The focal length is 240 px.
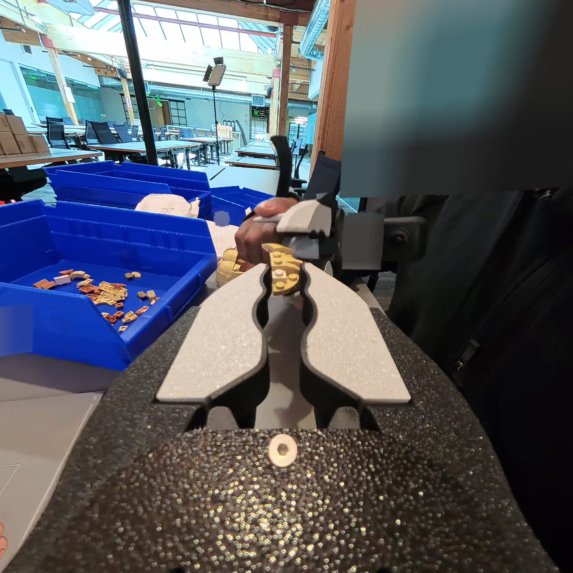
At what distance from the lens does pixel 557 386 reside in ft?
0.541

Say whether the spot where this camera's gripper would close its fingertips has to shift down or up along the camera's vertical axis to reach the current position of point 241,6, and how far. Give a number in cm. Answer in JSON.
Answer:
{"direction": "up", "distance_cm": 509.2}

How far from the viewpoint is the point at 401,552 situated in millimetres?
38

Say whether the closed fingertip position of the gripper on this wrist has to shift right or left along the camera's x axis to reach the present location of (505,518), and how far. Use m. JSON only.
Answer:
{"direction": "right", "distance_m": 0.041}

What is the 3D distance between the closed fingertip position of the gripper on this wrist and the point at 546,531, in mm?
257

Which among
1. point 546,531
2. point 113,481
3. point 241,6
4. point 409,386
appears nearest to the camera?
point 113,481

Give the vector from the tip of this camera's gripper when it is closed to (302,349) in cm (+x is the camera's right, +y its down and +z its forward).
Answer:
(0.6, 3.1, -6.6)

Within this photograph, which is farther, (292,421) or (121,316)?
(121,316)

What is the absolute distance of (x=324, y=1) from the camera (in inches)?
127.03

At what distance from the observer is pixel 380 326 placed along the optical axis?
8.6 centimetres

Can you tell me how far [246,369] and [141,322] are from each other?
0.694 ft

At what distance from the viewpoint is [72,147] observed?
4673 millimetres

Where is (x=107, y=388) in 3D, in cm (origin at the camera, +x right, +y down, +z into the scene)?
(-17.1, 9.7, 23.0)

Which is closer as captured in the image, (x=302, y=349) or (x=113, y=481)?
(x=113, y=481)

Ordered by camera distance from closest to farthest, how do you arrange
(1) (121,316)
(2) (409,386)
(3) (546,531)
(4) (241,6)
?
1. (2) (409,386)
2. (3) (546,531)
3. (1) (121,316)
4. (4) (241,6)

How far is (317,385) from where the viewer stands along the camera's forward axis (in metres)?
0.068

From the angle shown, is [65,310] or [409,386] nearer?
[409,386]

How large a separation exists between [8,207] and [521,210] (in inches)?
24.22

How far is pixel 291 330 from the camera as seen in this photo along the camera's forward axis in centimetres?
32.2

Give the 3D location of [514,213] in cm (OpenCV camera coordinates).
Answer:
(20.0, -6.4, 21.0)

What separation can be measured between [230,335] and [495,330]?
242 millimetres

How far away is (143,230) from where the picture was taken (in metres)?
0.374

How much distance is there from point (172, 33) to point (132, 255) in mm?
7209

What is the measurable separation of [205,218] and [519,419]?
0.726 m

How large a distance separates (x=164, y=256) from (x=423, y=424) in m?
0.414

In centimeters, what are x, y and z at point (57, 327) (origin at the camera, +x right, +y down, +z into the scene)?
(-20.2, 3.6, 21.2)

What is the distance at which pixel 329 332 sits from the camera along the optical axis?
83 mm
